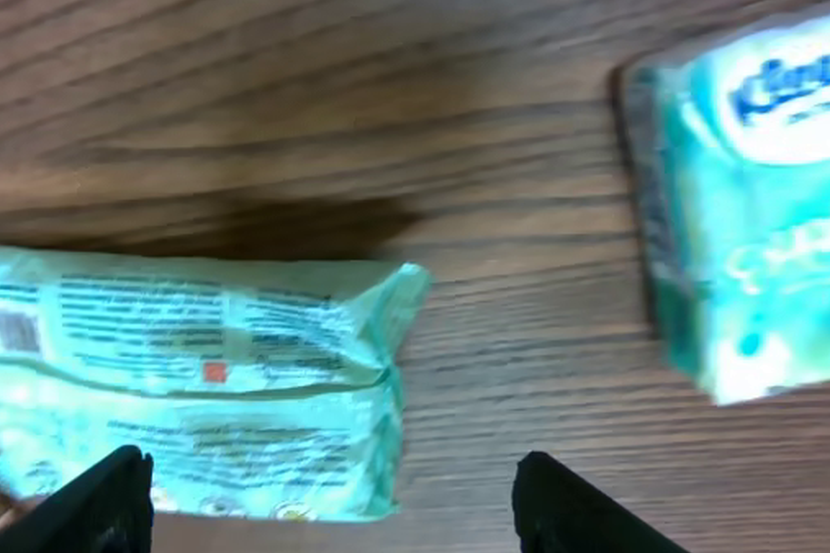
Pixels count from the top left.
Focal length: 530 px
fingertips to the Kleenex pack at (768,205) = right by 80 millimeters, then up by 43 millimeters, then forward by 25 millimeters
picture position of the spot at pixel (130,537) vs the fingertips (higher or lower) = lower
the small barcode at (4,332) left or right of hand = left
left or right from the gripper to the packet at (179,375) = left
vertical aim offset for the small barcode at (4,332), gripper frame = up by 3 millimeters
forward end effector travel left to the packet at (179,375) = 35 millimeters
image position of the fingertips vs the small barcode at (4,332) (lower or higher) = lower
